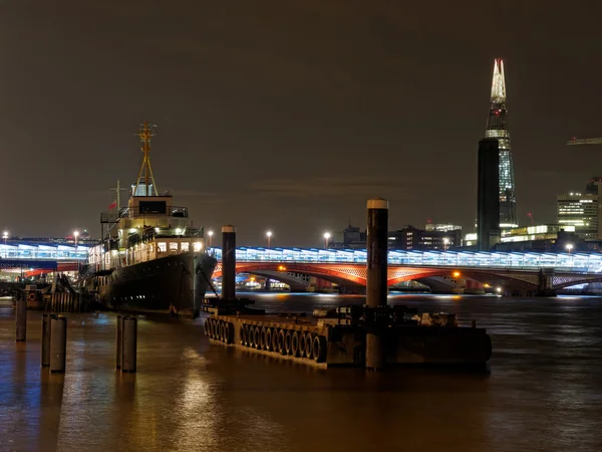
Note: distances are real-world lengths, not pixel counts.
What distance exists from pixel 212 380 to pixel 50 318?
5.75 metres

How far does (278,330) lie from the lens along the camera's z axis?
40250mm

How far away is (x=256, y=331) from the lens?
42.9 meters

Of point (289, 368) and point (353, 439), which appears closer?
point (353, 439)

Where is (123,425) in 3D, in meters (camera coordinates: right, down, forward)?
(-4.15, 4.66, 24.05)

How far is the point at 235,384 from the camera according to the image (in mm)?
31594

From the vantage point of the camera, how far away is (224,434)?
2277cm

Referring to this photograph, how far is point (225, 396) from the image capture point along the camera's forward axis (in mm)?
28953

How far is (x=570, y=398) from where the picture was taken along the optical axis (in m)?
30.2

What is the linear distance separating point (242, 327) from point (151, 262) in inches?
1425

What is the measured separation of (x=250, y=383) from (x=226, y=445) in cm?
1028

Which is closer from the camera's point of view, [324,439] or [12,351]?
[324,439]

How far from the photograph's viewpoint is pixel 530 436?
23.2 m

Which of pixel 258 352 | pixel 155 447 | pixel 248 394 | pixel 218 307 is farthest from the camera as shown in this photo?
pixel 218 307

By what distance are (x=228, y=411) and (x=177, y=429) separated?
2.86 metres

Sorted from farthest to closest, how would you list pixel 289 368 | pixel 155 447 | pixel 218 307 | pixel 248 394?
pixel 218 307, pixel 289 368, pixel 248 394, pixel 155 447

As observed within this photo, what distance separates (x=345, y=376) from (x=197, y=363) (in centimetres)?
774

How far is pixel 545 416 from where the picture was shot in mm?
26250

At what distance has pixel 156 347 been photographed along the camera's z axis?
153 feet

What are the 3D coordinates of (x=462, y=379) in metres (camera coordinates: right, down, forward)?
(5.21, 4.95, 33.25)

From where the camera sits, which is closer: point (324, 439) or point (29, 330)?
point (324, 439)

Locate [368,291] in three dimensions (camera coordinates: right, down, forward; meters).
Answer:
(2.45, 2.38, 37.12)

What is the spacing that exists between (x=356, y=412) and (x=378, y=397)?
260 centimetres
